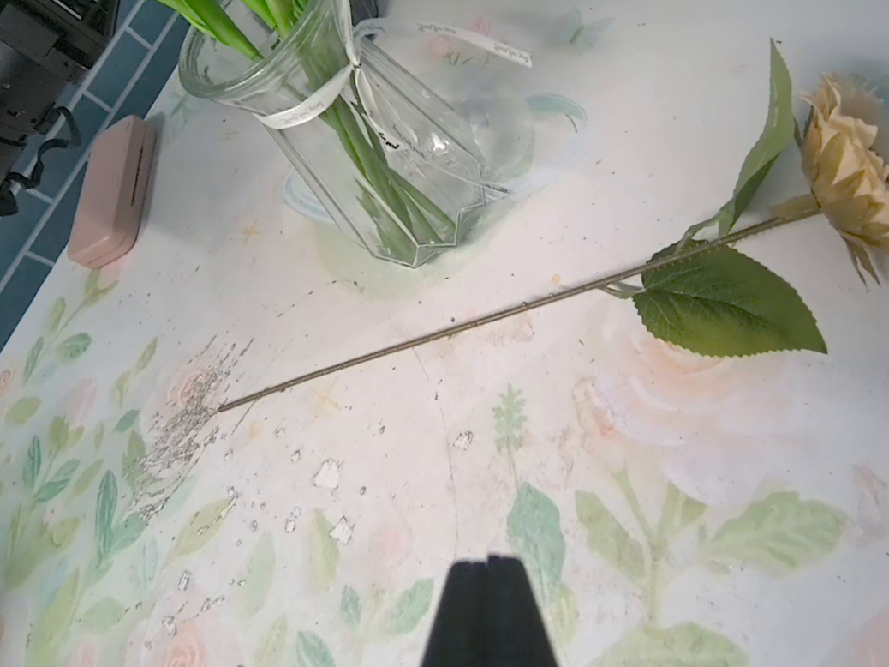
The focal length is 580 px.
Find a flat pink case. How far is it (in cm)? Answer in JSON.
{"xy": [111, 190], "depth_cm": 59.7}
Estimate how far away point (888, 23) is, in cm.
33.4
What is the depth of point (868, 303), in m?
0.28
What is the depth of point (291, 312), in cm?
45.1
